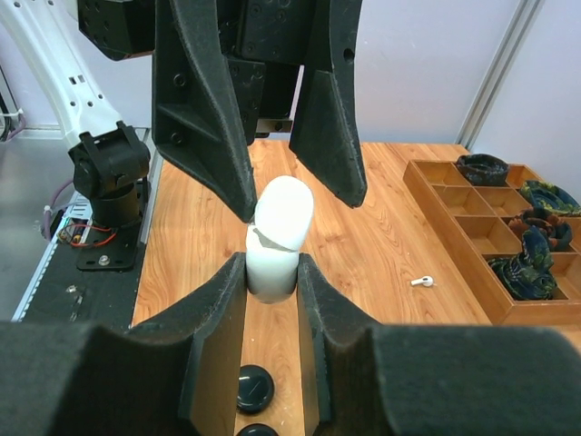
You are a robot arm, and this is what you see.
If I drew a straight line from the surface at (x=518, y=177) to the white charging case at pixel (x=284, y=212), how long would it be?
About 76.6 centimetres, straight-line.
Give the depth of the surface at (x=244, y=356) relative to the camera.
Close to 39.5 centimetres.
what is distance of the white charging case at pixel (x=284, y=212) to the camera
The depth is 13.0 centimetres.
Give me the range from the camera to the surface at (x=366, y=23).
I'd say 69.2 centimetres.
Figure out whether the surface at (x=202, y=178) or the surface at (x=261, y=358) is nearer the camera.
The surface at (x=202, y=178), by the look of it.
